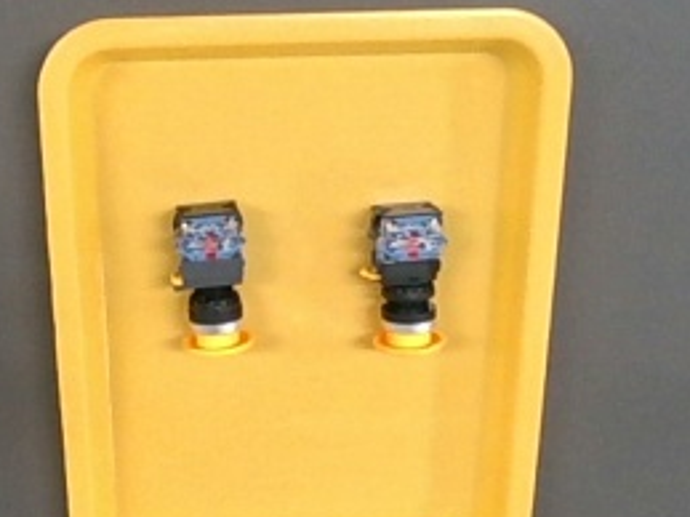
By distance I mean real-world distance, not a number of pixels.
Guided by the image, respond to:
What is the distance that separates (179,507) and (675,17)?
38.1 centimetres

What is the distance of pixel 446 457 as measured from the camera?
62.0 centimetres

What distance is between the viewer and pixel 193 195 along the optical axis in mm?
549

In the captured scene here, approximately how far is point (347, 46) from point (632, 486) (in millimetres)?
320

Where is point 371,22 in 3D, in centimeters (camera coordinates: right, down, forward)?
(1.1, -11.5, 51.6)

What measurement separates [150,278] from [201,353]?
0.052 meters

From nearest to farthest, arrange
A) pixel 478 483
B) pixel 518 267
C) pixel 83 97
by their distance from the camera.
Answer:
pixel 83 97 < pixel 518 267 < pixel 478 483

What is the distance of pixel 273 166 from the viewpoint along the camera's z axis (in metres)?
0.552

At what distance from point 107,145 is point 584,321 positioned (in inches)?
11.24

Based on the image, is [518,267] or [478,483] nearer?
[518,267]

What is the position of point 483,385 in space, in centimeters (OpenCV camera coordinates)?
(7.7, 7.3, 60.9)

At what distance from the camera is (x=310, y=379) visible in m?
0.592

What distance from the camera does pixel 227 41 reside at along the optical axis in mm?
501

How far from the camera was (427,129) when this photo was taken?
56.0cm

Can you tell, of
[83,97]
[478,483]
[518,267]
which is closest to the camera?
[83,97]

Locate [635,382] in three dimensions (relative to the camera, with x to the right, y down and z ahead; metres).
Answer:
(0.164, 0.072, 0.628)

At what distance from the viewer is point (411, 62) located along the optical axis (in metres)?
0.548

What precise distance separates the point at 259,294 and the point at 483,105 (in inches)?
6.10

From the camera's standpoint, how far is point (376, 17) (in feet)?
1.692

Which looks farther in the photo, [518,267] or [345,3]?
[518,267]

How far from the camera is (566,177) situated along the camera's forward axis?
585 mm

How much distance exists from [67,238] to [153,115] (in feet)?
0.256
